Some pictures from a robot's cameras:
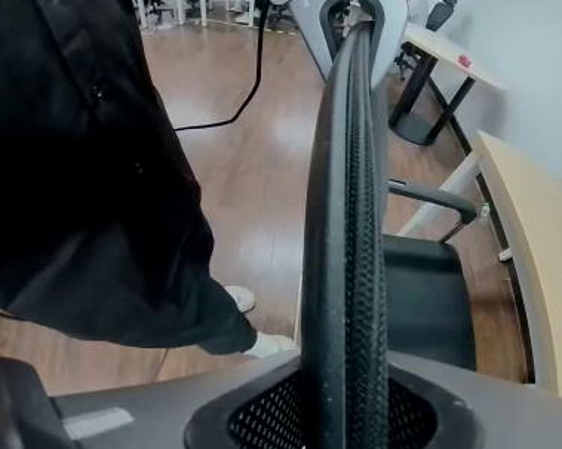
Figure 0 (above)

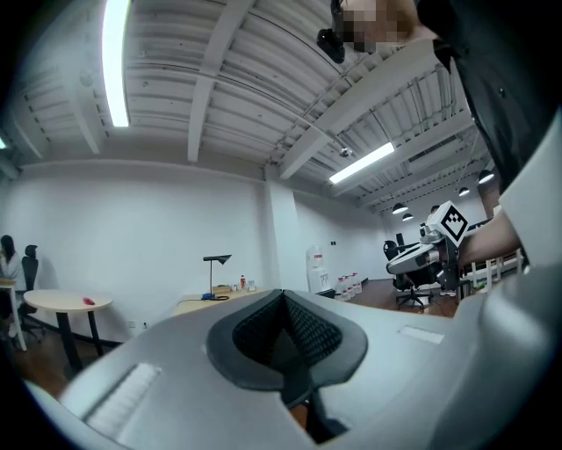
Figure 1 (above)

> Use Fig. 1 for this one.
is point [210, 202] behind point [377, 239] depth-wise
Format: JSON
{"value": false}
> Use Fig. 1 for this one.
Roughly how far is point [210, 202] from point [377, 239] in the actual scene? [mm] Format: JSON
{"value_mm": 6419}
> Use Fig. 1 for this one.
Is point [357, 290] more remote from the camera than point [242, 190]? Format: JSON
{"value": true}
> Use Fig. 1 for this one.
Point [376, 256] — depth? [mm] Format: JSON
{"value_mm": 4689}
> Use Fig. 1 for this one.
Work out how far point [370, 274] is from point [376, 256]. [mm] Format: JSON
{"value_mm": 1064}
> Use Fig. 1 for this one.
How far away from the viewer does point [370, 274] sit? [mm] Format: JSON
{"value_mm": 4071}
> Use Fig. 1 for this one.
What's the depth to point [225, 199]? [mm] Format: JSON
{"value_mm": 2031}
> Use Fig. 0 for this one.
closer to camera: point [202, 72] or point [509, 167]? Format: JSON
{"value": "point [509, 167]"}
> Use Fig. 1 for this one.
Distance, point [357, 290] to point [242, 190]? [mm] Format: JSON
{"value_mm": 3504}
